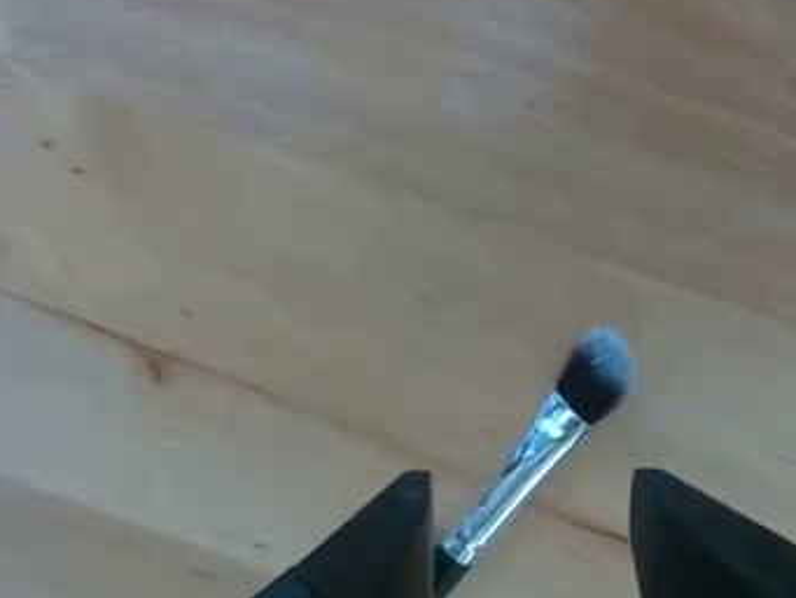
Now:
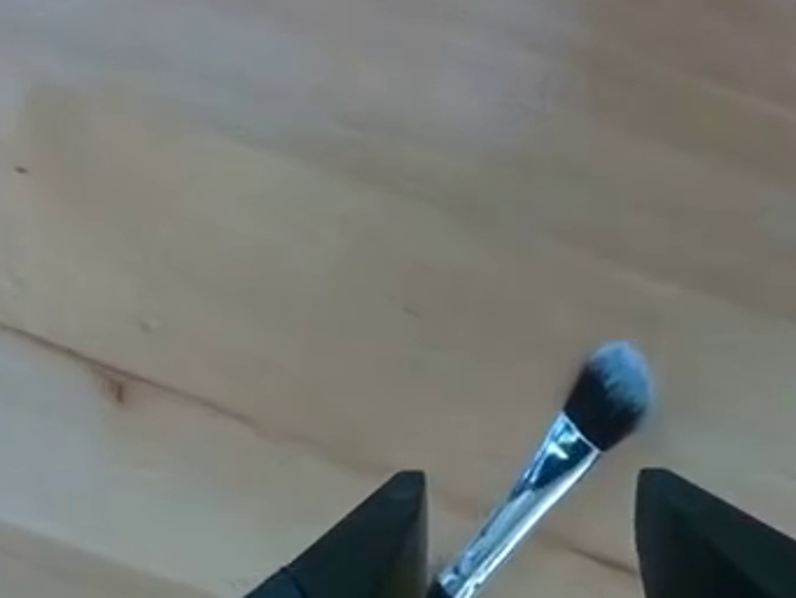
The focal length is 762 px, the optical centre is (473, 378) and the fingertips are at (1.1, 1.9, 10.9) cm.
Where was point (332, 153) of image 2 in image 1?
[352, 157]
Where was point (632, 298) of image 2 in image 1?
[616, 290]
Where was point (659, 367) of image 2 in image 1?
[640, 350]
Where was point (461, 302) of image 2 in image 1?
[462, 290]
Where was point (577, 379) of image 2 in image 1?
[568, 361]
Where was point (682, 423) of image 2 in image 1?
[663, 402]
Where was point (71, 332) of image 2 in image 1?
[114, 316]
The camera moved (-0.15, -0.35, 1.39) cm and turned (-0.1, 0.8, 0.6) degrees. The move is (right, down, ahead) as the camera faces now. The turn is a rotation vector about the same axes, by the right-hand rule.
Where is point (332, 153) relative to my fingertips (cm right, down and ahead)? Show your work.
Same point in image 1: (352, 157)
Lens distortion: small
Without the rotation = (352, 157) rotated by (0.1, -0.8, -0.6) degrees = (339, 156)
Shift in x = 339 - 332 = 7 px, too small to triangulate
Depth: about 10.8 cm
Right of the camera = (x - centre x) * depth / focal length = (332 - 473) * 10.8 / 762 = -2.0 cm
Down from the camera = (y - centre y) * depth / focal length = (153 - 378) * 10.8 / 762 = -3.2 cm
From the fingertips = (right, down, depth) - fingertips = (-2.0, -3.2, 10.8) - (1.1, 1.9, 10.9) = (-3.1, -5.1, -0.1) cm
Between the fingers? no
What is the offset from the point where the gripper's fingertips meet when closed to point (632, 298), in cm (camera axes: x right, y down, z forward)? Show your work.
Same point in image 1: (616, 290)
Lens distortion: small
Without the rotation = (616, 290) rotated by (0.1, -0.8, -0.6) degrees = (604, 287)
Shift in x = 604 - 632 = -28 px
Pixels from centre = 604 - 473 = 131 px
Depth = (focal length * move right - pixels from centre * move ahead) / shift = (762 * (-0.15) - 131 * 1.39) / (-28) = (-114.3 - 182.09) / (-28) = -296.39 / (-28) = 10.6 cm
Right of the camera = (x - centre x) * depth / focal length = (632 - 473) * 10.6 / 762 = 2.2 cm
Down from the camera = (y - centre y) * depth / focal length = (298 - 378) * 10.6 / 762 = -1.1 cm
From the fingertips = (right, down, depth) - fingertips = (2.2, -1.1, 10.6) - (1.1, 1.9, 10.9) = (1.1, -3.0, -0.3) cm
Between the fingers? no
